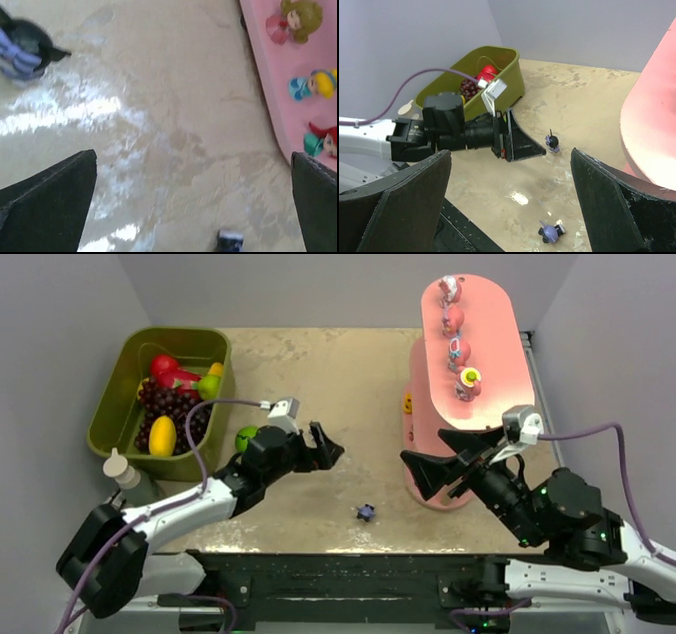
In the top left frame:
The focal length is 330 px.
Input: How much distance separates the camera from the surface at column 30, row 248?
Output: ~0.101 metres
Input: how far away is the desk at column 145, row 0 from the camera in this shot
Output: ~0.305 metres
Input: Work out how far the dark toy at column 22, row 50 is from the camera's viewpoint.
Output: ~0.204 metres
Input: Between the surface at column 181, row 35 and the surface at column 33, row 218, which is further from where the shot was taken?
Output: The surface at column 181, row 35
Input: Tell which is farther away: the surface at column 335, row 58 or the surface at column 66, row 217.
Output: The surface at column 335, row 58
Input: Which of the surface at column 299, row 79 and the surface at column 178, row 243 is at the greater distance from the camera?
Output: The surface at column 299, row 79
